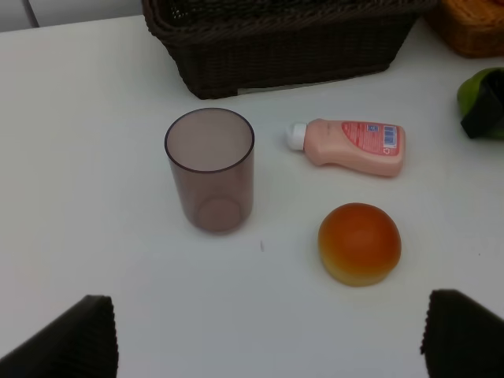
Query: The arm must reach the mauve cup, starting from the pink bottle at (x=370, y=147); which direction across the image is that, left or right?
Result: Left.
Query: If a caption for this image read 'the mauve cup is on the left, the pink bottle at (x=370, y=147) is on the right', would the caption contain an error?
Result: No.
